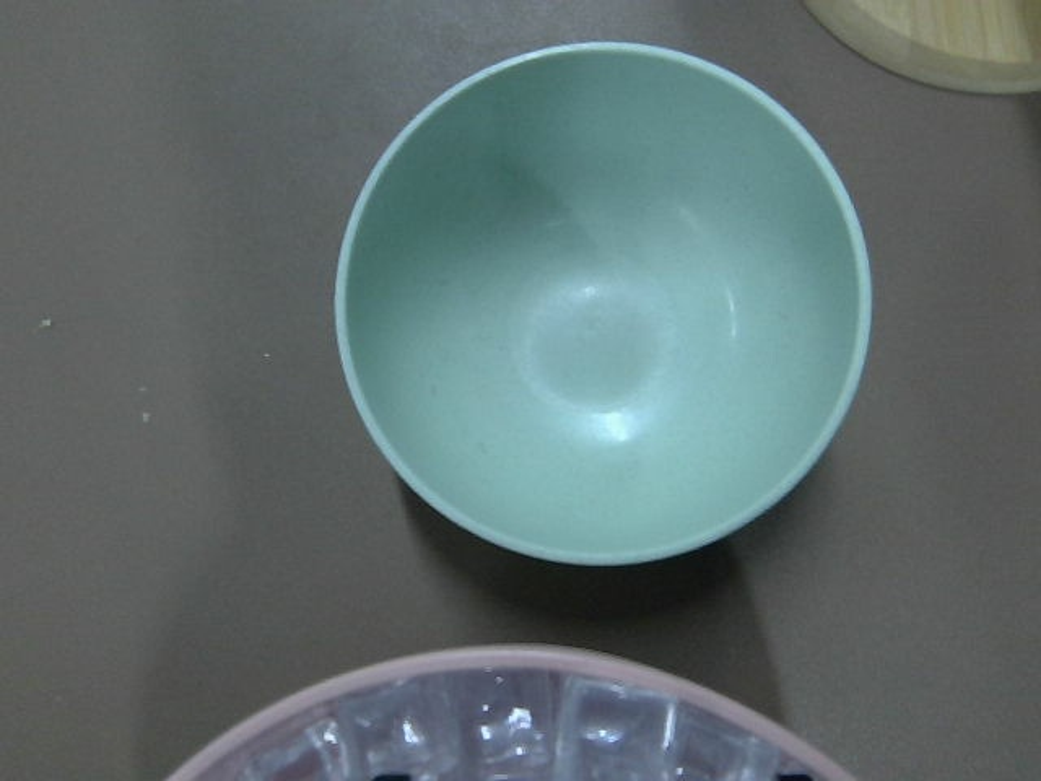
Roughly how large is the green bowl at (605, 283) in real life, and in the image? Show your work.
True size ~ 13.5 cm
Edges: (335, 303), (869, 303)
Size in pixels = 869 - 335 = 534 px
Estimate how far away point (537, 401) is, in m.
0.239
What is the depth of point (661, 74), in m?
0.201
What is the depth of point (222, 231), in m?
0.261
